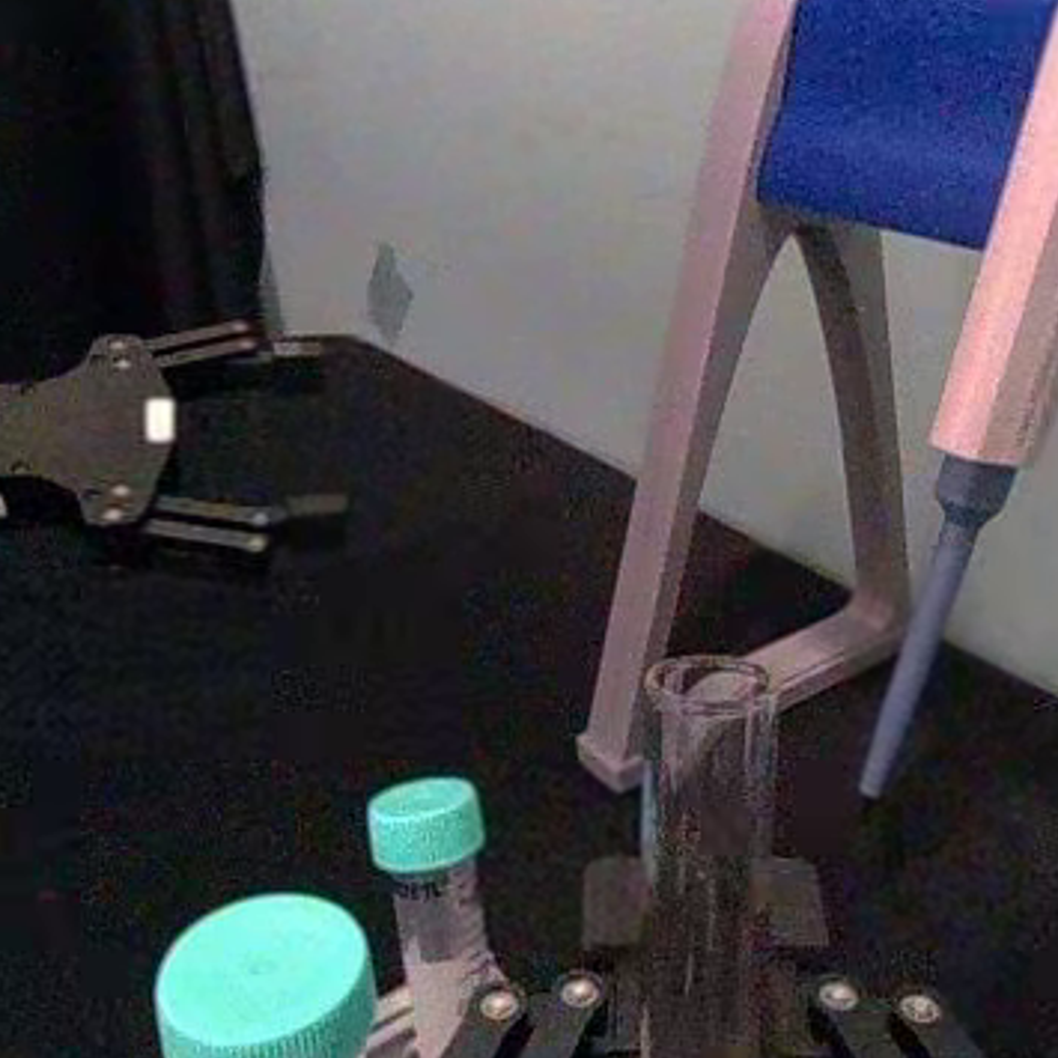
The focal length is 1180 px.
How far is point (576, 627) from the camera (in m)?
0.52
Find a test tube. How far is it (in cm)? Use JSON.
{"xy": [701, 1044], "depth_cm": 14.3}
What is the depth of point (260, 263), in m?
1.00
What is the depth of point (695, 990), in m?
0.14
